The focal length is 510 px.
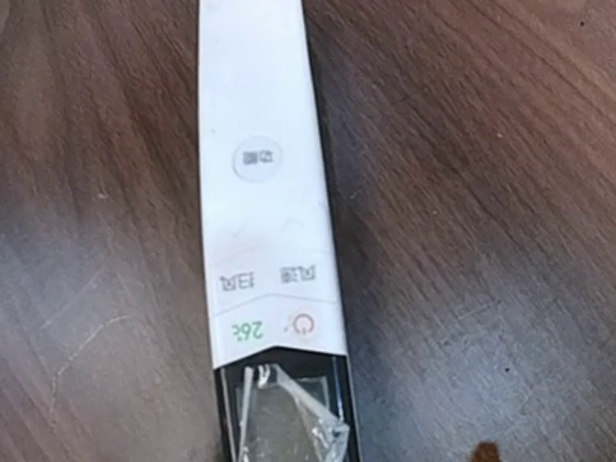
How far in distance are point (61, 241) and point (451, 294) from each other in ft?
0.371

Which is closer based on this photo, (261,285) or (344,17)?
(261,285)

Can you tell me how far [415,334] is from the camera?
0.127 m

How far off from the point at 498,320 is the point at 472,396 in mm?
21

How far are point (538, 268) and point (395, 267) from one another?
3.9 cm

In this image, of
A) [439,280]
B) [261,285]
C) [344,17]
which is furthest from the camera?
[344,17]

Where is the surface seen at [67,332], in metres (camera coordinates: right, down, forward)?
(-0.069, 0.029, 0.135)

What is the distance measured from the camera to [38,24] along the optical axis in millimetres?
169

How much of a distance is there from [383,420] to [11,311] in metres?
0.113

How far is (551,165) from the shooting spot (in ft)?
0.446

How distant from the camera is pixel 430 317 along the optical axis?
12.8 cm

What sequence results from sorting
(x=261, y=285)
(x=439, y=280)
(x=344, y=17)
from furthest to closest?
(x=344, y=17)
(x=439, y=280)
(x=261, y=285)

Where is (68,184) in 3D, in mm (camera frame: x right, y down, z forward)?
(-75, -14, 148)

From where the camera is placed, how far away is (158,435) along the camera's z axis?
0.125 m

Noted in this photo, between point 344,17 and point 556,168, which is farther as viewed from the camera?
point 344,17

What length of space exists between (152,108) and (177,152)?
0.062 ft

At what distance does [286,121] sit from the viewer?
0.388 feet

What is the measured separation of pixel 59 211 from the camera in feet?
0.478

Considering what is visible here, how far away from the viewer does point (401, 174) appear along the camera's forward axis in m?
0.139

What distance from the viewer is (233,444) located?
99 mm

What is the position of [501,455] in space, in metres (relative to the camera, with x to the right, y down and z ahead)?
(0.049, 0.058, 0.116)

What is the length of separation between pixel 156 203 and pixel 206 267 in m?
0.042

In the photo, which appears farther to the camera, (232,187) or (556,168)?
(556,168)
